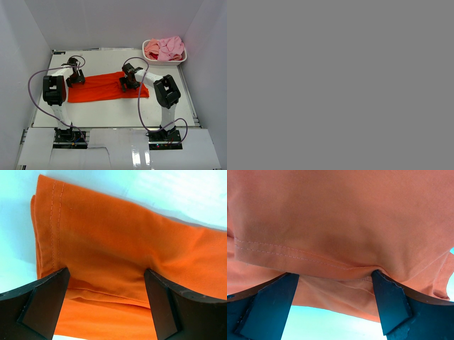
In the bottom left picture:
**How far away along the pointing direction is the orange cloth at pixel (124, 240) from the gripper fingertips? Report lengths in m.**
0.007

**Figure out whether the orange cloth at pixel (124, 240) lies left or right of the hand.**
right

